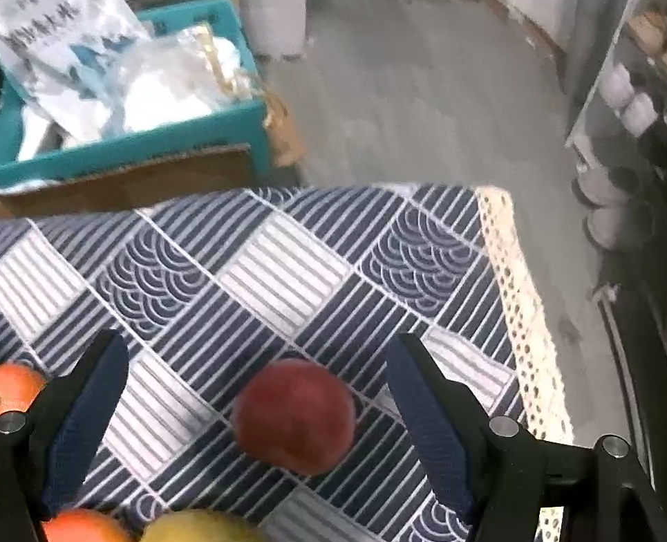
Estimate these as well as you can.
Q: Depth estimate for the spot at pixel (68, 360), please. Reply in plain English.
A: I'd estimate 272 mm.
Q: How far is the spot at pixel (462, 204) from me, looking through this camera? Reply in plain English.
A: Depth: 335 mm.
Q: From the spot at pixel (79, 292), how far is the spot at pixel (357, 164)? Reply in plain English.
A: roughly 691 mm
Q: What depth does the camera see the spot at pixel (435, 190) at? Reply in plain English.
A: 338 mm from the camera.
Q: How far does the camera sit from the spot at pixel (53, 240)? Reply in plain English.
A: I'd say 291 mm.
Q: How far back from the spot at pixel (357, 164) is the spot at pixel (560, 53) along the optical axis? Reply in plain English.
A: 320 mm behind.
